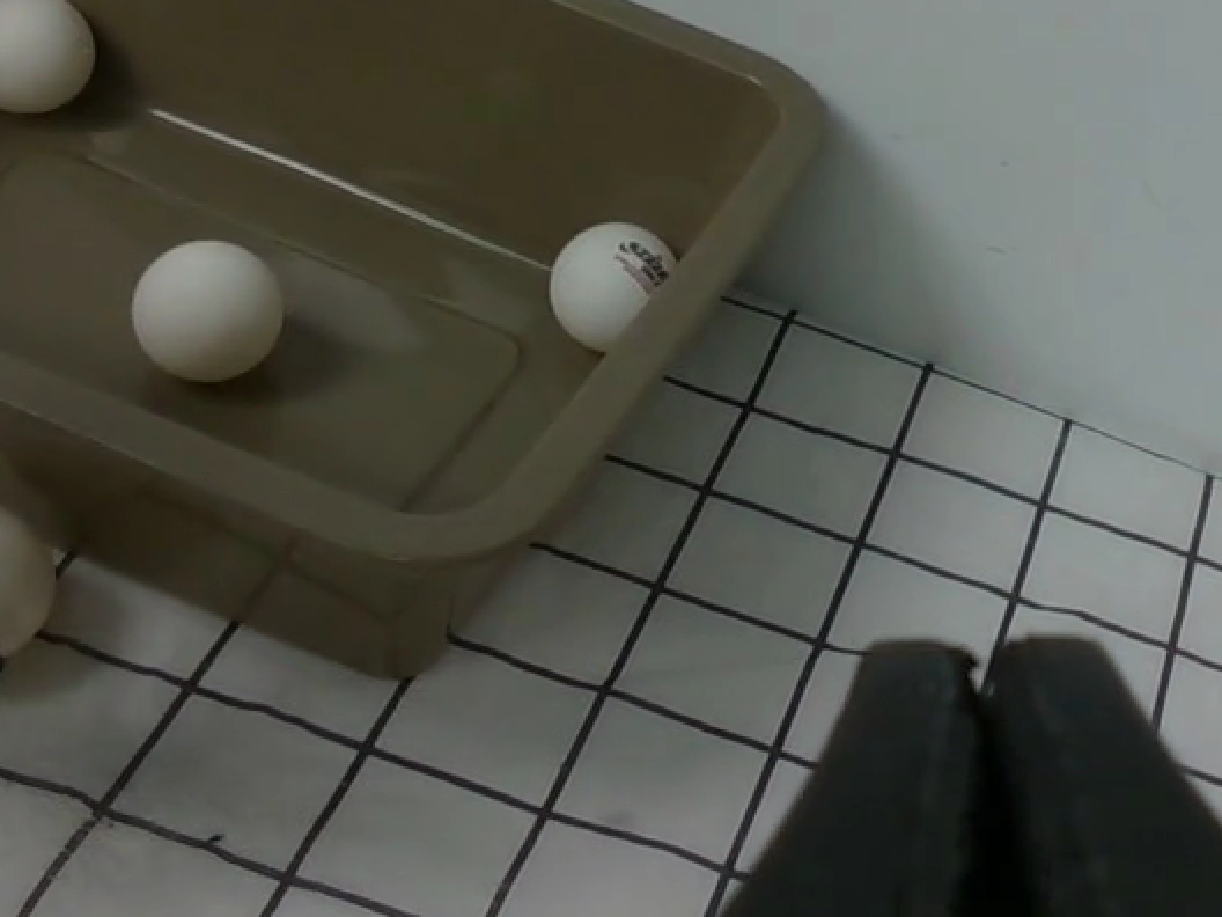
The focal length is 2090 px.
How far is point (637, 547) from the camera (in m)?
0.599
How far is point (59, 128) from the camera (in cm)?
68.1
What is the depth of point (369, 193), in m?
0.686
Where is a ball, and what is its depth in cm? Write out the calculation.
Position in the image: (207, 304)
Opposite edges: (208, 241), (208, 380)
Apparent span = 380 − 241 = 139 px
Actual span ≈ 4.0 cm
Depth = focal length × actual span / apparent span = 2090 × 4.0 / 139 = 60.1 cm
